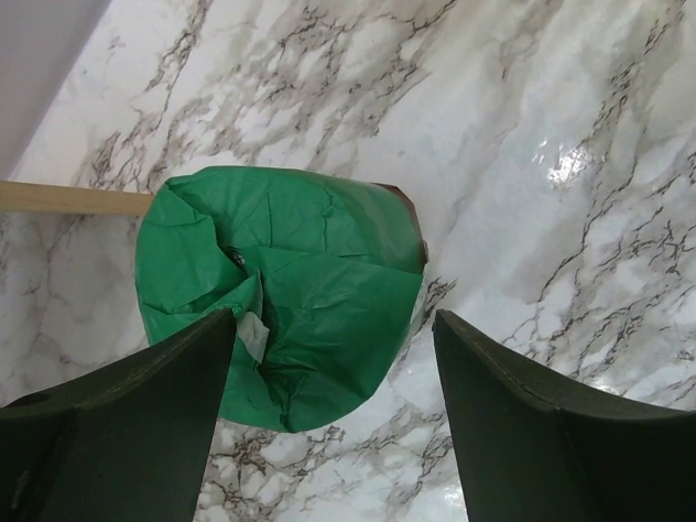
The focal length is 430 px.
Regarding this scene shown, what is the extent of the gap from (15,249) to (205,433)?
381 mm

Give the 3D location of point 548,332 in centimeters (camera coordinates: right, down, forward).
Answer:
(10.9, 3.9, 23.2)

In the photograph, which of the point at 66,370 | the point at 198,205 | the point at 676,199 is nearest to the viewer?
the point at 198,205

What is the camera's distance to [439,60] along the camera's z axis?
0.798ft

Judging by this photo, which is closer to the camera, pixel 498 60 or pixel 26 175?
pixel 498 60

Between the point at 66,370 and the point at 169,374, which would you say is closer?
the point at 169,374

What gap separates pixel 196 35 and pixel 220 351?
25.9 centimetres

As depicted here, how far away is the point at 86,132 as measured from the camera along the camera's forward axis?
1.144 ft

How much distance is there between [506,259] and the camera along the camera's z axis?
0.24 meters

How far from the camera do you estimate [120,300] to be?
34.7 centimetres

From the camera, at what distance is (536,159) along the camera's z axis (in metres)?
0.23

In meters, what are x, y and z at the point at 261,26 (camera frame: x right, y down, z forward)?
(-0.057, -0.154, 0.283)

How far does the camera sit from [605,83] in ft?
0.70

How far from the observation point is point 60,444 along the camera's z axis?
0.204 feet

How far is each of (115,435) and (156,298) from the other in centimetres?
11.1

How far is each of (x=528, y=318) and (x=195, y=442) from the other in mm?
186

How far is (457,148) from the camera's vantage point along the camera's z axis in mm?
243

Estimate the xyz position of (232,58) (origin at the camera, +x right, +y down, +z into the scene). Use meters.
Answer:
(-0.078, -0.137, 0.293)

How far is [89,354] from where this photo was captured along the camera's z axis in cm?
36.5

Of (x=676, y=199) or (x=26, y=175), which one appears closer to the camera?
(x=676, y=199)

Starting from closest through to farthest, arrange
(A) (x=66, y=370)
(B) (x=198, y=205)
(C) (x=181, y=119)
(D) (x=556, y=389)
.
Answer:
1. (D) (x=556, y=389)
2. (B) (x=198, y=205)
3. (C) (x=181, y=119)
4. (A) (x=66, y=370)

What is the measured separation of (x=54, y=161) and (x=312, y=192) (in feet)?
1.04
